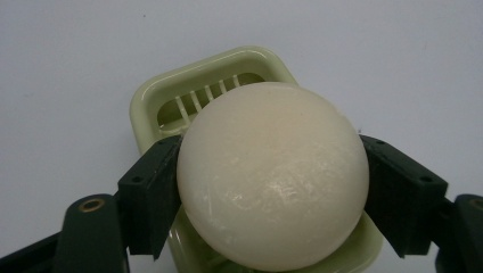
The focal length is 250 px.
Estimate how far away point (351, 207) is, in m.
0.071
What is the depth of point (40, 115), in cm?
15.7
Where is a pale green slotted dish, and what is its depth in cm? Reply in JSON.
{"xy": [173, 96], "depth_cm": 13.6}
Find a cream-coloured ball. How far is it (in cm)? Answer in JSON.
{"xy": [273, 171], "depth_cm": 6.9}
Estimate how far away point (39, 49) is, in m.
0.179
